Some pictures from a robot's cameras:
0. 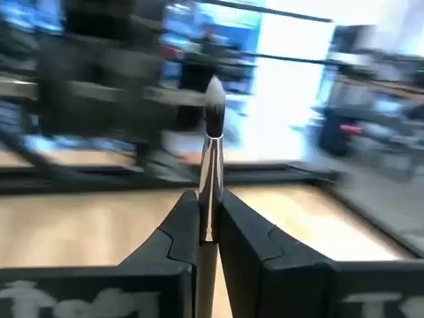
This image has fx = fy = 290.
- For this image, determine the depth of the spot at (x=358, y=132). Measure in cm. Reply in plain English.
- Looks like 335 centimeters.
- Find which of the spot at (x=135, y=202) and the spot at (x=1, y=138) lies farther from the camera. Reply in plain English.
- The spot at (x=135, y=202), it's more distant.
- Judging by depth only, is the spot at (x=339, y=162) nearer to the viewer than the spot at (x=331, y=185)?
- No
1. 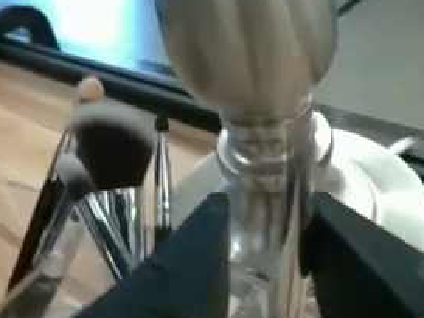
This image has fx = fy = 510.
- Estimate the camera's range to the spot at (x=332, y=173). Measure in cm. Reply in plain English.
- 21 centimeters or so.
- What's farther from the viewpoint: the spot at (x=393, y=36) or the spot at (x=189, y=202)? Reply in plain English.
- The spot at (x=393, y=36) sits farther back.
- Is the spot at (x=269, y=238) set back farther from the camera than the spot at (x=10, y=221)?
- No
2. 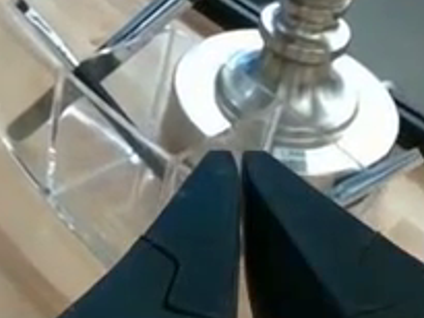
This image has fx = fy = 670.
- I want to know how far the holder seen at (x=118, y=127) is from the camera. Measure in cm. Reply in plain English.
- Roughly 28 centimeters.
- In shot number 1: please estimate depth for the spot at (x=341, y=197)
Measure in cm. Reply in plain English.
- It's about 21 centimeters away.
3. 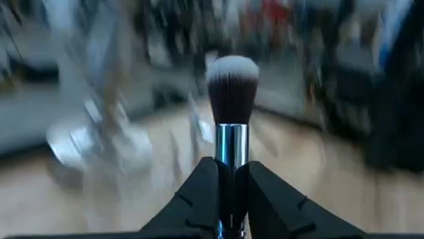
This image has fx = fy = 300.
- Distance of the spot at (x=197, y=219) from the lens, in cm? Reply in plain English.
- Its depth is about 6 centimeters.
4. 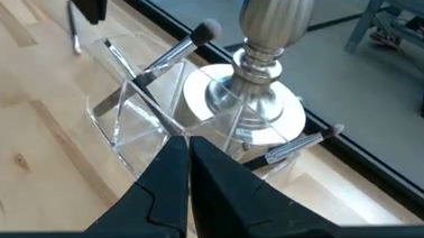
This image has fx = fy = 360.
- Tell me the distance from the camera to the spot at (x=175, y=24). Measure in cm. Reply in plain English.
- The camera is 52 centimeters from the spot at (x=175, y=24).
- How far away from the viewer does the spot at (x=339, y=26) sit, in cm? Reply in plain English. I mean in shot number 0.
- Roughly 355 centimeters.
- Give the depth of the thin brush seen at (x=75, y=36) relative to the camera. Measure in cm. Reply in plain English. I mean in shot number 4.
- 44 centimeters or so.
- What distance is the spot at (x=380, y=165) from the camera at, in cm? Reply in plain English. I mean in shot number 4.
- It's 39 centimeters away.
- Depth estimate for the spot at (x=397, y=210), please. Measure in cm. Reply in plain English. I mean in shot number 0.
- Looks like 237 centimeters.
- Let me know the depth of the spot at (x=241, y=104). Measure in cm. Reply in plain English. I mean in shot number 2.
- Roughly 35 centimeters.
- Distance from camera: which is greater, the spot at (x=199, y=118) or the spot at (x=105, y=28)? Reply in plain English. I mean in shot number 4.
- The spot at (x=105, y=28) is the farther one.
